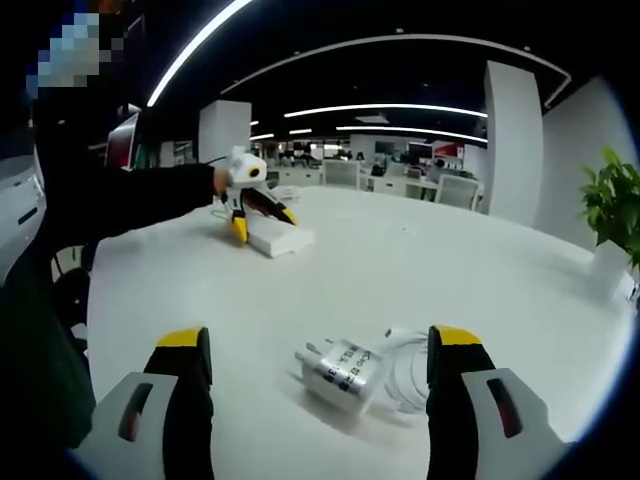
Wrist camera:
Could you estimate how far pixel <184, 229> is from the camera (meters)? Approximately 0.466 m
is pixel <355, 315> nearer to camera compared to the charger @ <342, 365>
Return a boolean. False
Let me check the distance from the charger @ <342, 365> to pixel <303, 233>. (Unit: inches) Approximately 11.4 in
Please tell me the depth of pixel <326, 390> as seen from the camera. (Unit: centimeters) Approximately 10.4 cm
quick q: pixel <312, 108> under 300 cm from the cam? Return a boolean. False
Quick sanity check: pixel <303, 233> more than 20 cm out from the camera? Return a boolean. True
